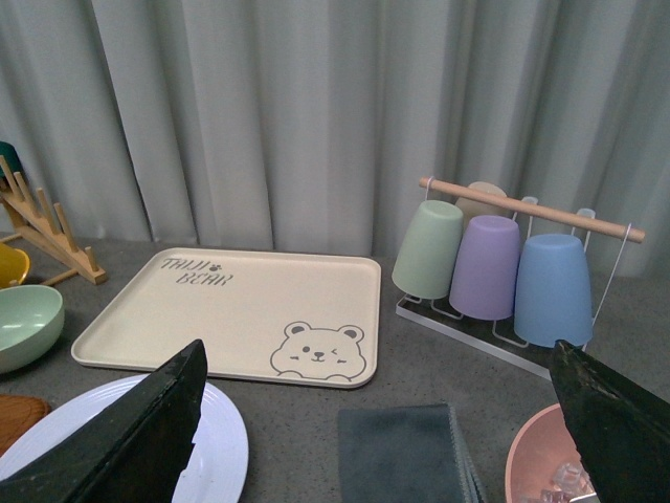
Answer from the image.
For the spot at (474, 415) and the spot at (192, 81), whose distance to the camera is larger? the spot at (192, 81)
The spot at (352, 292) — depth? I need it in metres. 0.625 m
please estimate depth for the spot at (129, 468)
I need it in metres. 0.069 m
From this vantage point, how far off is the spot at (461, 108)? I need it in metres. 0.628 m
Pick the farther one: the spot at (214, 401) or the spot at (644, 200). the spot at (644, 200)
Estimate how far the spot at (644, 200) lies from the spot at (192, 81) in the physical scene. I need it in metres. 0.703 m
